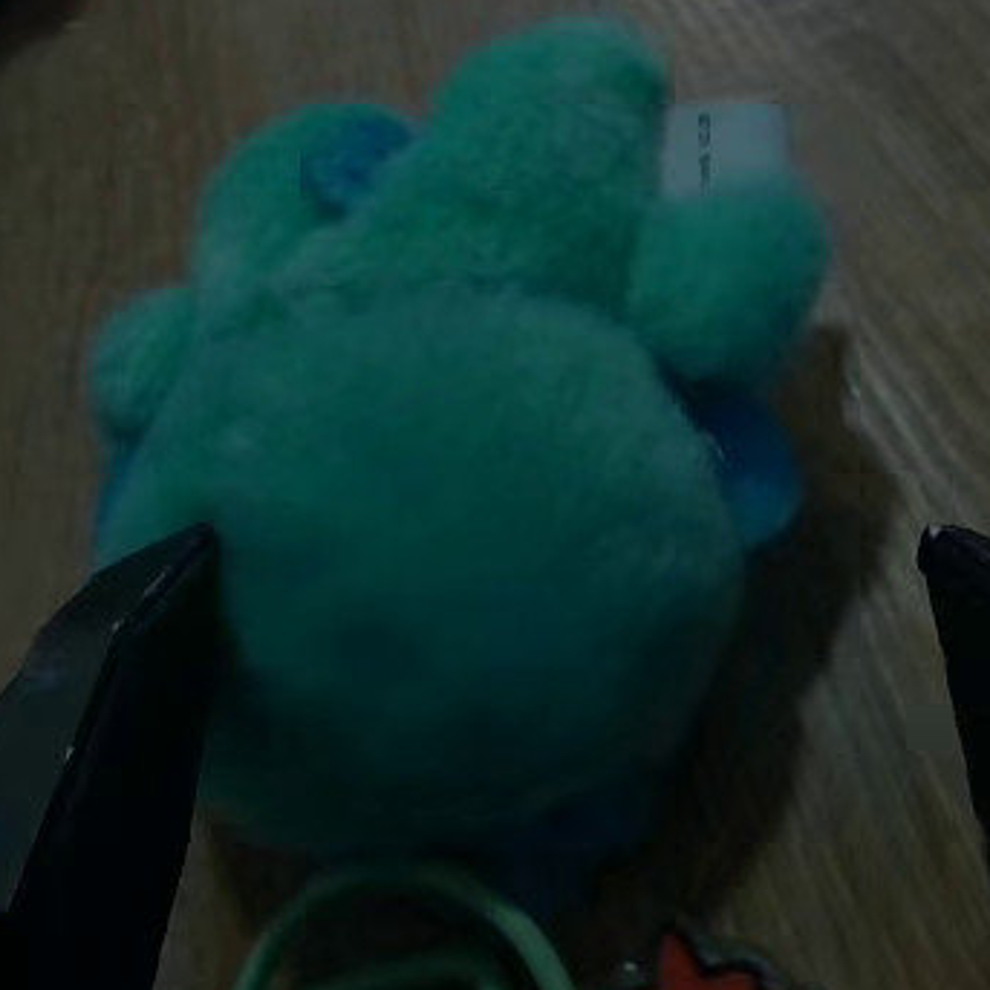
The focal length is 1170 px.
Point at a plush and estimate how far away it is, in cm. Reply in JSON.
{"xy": [437, 356], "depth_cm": 10.5}
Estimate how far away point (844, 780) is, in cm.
11.8
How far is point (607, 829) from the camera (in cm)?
11.7
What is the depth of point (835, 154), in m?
0.172
